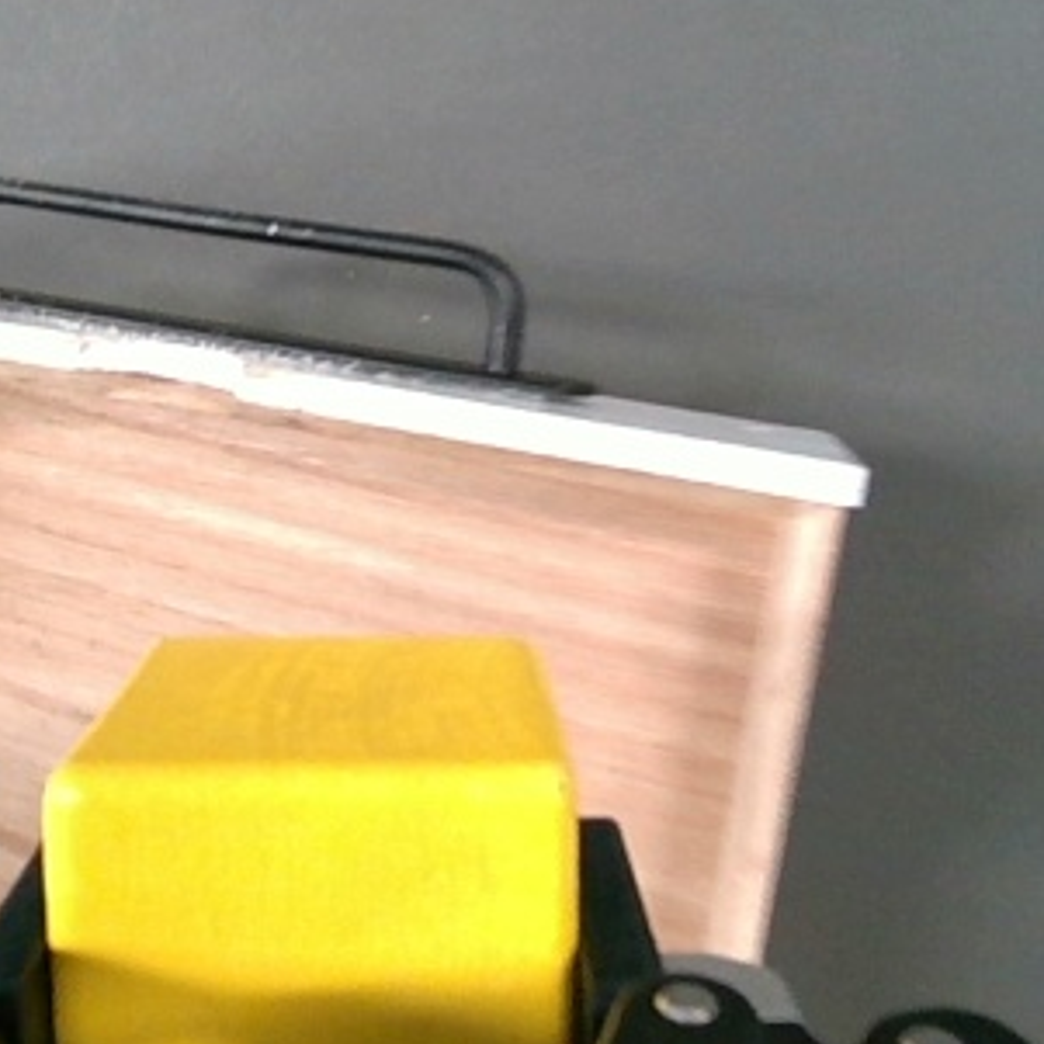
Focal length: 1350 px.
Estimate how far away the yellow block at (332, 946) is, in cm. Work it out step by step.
True span ≈ 4.8 cm
Opposite edges: (46, 946), (580, 946)
Span in pixels = 580 - 46 = 534 px
Depth = focal length · true span / span in pixels = 1350 · 4.8 / 534 = 12.1 cm
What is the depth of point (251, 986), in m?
0.12
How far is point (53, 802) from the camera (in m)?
0.12
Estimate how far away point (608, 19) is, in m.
0.45
